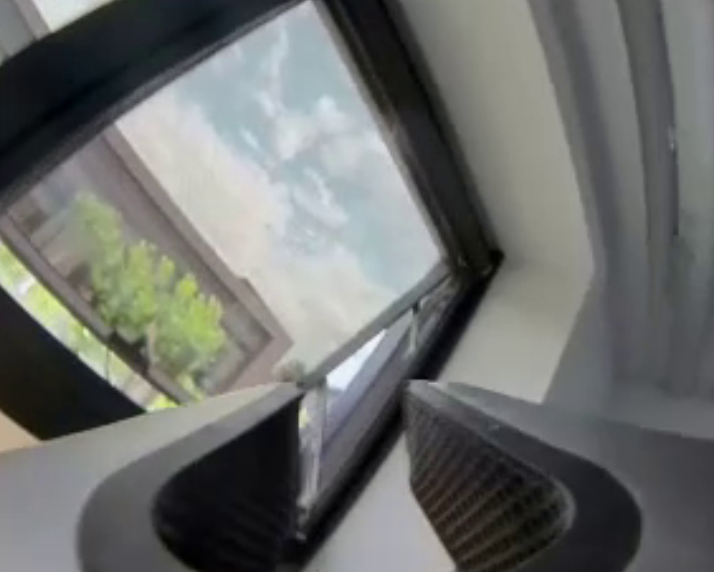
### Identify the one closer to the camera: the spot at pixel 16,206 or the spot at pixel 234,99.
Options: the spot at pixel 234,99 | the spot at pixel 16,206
the spot at pixel 16,206

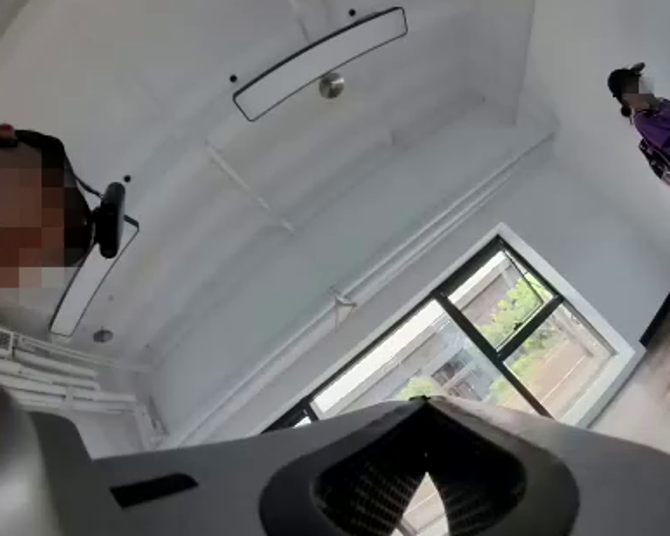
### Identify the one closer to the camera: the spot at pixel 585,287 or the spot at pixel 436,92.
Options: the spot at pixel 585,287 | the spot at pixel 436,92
the spot at pixel 585,287

